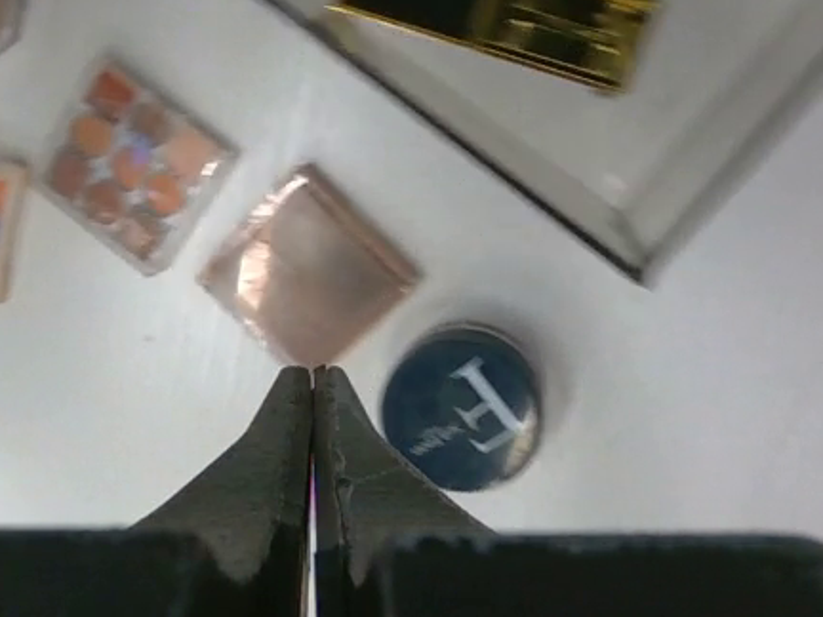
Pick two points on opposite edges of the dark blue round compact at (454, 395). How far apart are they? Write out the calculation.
Actual size ~ 6.1 cm
Edge pixels: (408, 353), (526, 461)
Size in the image = sqrt((526 - 408)**2 + (461 - 353)**2) = 160 px
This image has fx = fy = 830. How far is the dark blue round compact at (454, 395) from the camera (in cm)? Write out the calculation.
Depth = focal length * actual size / size in the image = 830 * 6.1 / 160 = 31.6 cm
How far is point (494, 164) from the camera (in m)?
0.314
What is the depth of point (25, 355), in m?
0.394
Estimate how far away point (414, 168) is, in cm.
32.3
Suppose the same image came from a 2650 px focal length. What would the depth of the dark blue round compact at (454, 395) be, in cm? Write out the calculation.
Depth = focal length * actual size / size in the image = 2650 * 6.1 / 160 = 101.0 cm
